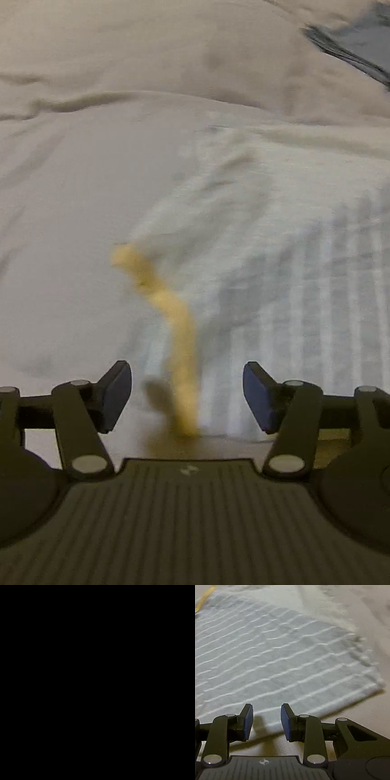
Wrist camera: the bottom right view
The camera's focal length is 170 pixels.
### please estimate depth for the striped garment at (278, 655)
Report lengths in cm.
about 21.2 centimeters

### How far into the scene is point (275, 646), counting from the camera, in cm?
about 21.8 centimeters

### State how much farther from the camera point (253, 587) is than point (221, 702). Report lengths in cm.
about 7.8 centimeters

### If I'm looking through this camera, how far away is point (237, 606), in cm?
about 27.0 centimeters

